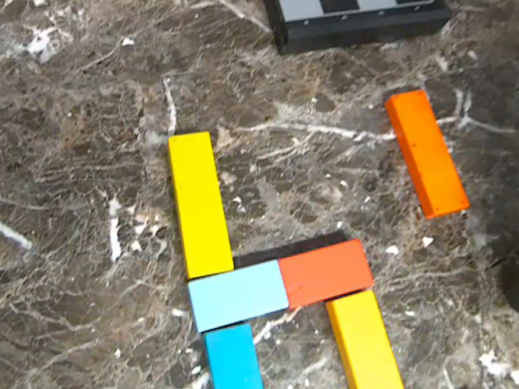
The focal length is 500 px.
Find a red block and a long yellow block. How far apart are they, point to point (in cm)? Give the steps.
Red block: pixel (325, 273), depth ≈ 32.7 cm
Long yellow block: pixel (375, 381), depth ≈ 30.8 cm
Offset across the image ≈ 6.3 cm
Depth offset = 32.7 − 30.8 = 1.9 cm
Total distance = √(offset across the image² + depth offset²) = √(6.3² + 1.9²) = 6.6 cm
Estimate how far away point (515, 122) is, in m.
0.407
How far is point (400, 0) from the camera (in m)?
0.399
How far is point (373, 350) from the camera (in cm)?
31.4
